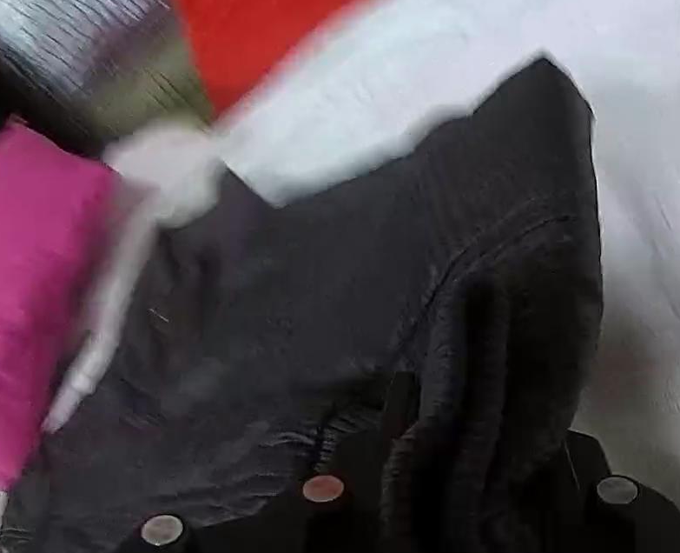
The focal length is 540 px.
1. Who is nearer to the camera, the spot at pixel (56, 141) or the spot at pixel (676, 96)?
spot at pixel (676, 96)
2. Could you estimate how far the spot at pixel (249, 333) is from the camera, in millimeters? Digits only.
255
3. What is the true 3D distance from the spot at pixel (676, 96) to the spot at pixel (537, 464), in millimeters? Digits only.
171
4. What distance separates the spot at pixel (65, 480) from the spot at pixel (306, 171), in millimeters? Digits only.
288
